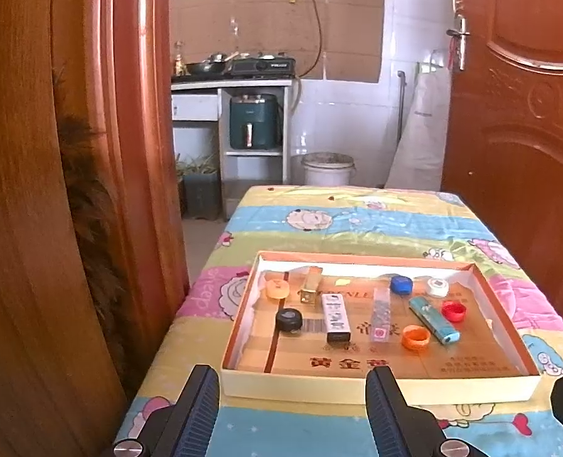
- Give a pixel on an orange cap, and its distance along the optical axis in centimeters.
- (415, 337), 39.0 centimeters
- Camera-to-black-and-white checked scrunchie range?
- I can't answer that: there isn't a black-and-white checked scrunchie in the photo.
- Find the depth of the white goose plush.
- I don't see a white goose plush.
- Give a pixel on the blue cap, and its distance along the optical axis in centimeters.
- (400, 284), 47.7 centimeters
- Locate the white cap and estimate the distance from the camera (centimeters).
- (437, 287), 46.6 centimeters
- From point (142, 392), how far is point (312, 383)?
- 16.1 centimeters
